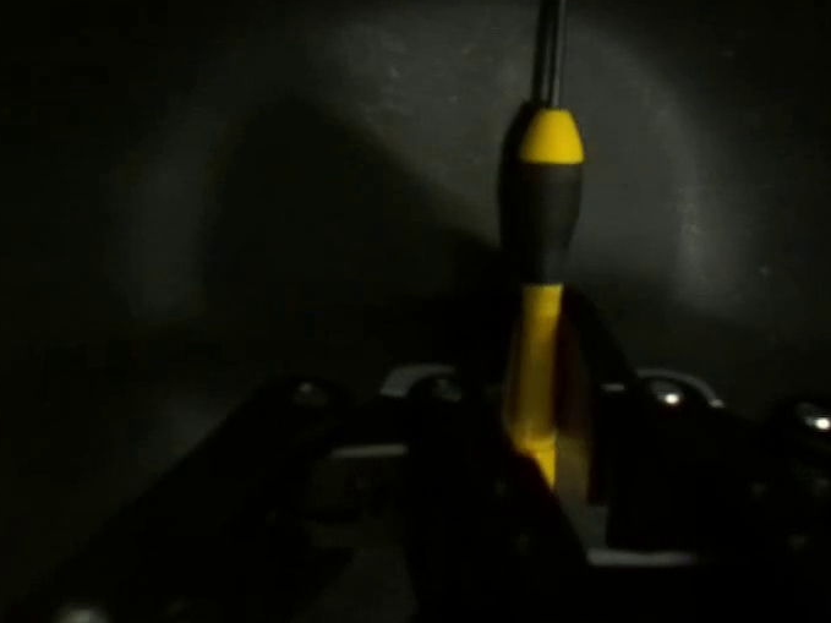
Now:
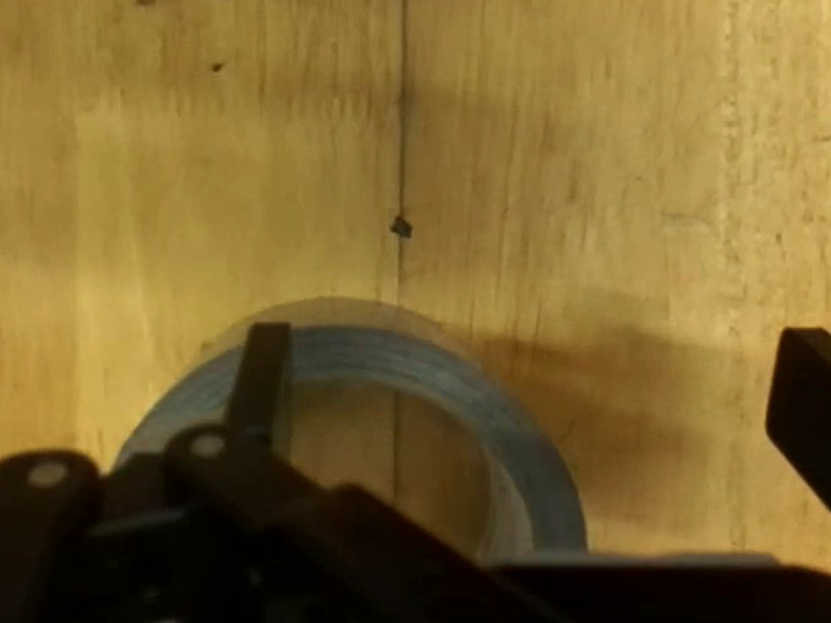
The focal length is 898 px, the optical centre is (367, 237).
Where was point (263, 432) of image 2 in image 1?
on the gripper
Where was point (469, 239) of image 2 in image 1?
out of view
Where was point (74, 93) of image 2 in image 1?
out of view
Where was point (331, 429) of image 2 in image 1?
out of view
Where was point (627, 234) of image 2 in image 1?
out of view
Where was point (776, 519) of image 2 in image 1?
out of view
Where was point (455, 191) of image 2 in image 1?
out of view
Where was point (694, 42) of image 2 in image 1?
out of view
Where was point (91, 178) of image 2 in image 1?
out of view
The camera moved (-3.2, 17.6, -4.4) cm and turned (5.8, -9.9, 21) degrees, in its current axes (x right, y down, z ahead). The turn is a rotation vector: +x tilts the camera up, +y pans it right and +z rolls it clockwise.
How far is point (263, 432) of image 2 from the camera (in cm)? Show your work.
In image 1: it moves with the camera, so can't triangulate
Depth ≈ 12.3 cm
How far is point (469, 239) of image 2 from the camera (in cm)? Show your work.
In image 1: out of view, so can't triangulate
Depth ≈ 21.7 cm
